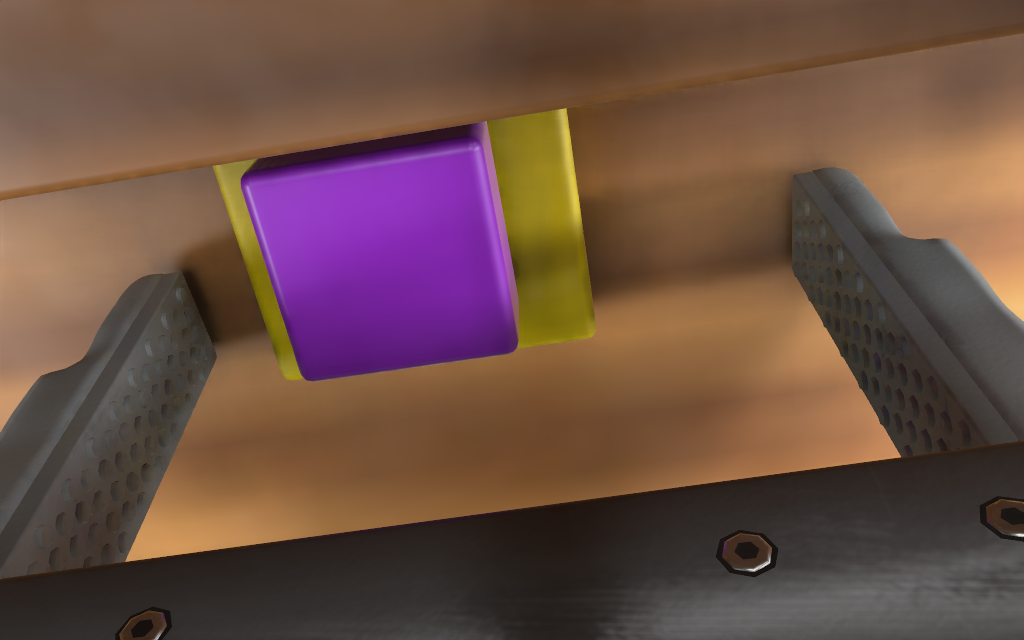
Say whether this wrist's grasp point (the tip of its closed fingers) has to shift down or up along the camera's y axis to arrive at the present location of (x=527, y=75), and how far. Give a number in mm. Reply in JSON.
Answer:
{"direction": "up", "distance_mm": 22}

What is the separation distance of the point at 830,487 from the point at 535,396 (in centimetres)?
10.9

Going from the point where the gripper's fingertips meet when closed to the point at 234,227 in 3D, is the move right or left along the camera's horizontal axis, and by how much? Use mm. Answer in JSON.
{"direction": "left", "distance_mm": 44}

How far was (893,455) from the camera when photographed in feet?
0.619

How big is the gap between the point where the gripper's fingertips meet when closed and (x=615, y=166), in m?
0.030

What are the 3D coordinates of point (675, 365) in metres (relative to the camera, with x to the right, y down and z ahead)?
(0.033, 0.009, 0.178)

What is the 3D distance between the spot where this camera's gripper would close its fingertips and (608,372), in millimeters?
34

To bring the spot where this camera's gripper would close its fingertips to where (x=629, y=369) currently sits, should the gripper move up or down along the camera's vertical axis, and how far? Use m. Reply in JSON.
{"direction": "down", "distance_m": 0.019}

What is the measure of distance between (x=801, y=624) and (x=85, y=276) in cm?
15.0

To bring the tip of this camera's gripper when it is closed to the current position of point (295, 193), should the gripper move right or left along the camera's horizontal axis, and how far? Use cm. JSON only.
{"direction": "left", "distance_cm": 2.6}

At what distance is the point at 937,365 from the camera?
0.106 meters

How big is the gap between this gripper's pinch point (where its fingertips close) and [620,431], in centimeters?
4.8

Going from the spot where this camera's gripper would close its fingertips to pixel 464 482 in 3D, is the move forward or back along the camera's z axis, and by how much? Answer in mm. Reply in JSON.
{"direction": "forward", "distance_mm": 28}

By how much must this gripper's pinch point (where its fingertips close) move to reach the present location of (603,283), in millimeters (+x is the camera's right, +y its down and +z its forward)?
(22, 2, 6)

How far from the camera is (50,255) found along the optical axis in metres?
0.168

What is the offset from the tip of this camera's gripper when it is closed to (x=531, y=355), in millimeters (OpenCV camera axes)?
(8, 16, 13)

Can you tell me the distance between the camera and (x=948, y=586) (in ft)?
0.214

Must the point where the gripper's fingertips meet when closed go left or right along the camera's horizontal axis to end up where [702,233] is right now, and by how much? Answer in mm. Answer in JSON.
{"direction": "right", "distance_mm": 40}

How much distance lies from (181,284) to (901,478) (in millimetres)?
129

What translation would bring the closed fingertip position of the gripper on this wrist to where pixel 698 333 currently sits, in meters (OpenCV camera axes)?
(0.041, 0.012, 0.011)
